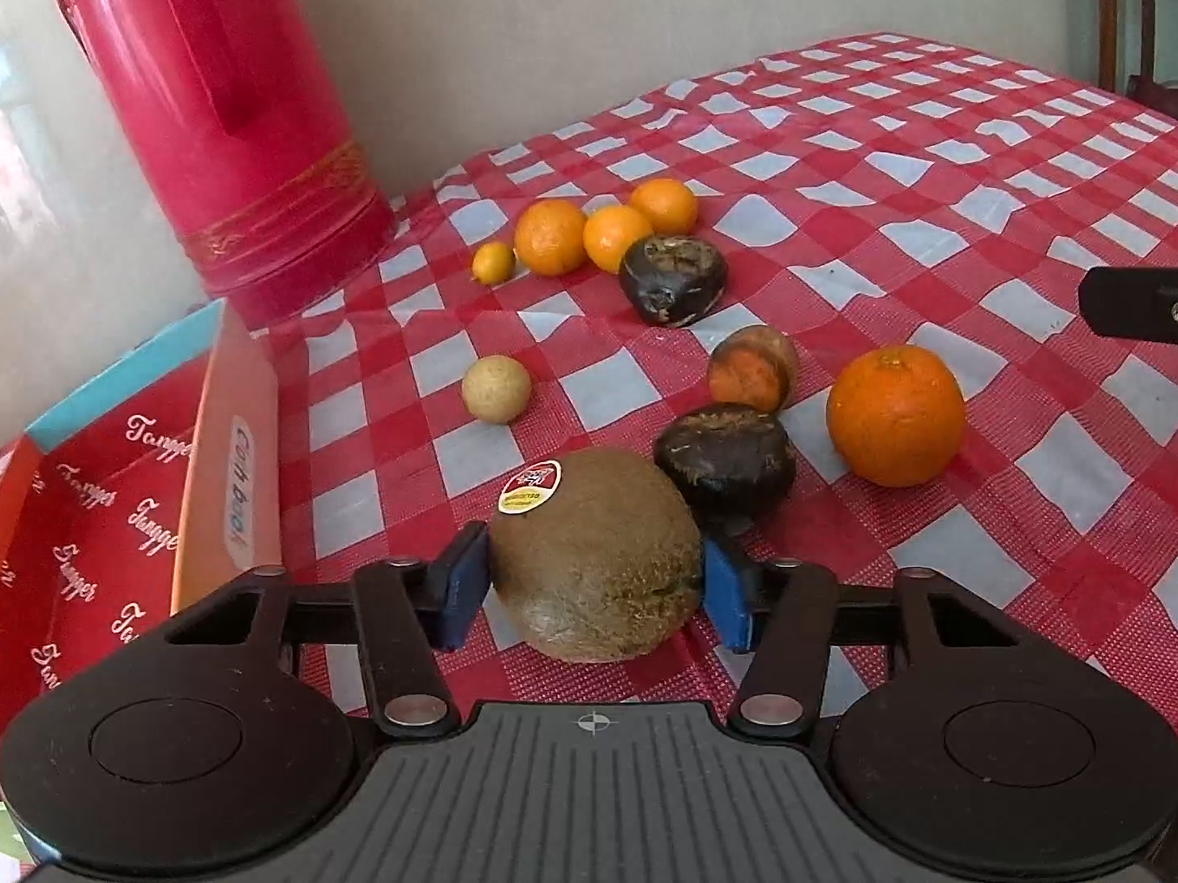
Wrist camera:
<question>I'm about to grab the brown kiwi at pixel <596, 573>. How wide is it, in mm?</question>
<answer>49mm</answer>
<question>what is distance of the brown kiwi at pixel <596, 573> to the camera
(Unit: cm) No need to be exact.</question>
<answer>13cm</answer>
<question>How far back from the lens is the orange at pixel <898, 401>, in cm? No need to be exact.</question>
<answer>15cm</answer>
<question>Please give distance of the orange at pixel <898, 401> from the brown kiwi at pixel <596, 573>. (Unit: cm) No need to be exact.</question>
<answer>9cm</answer>
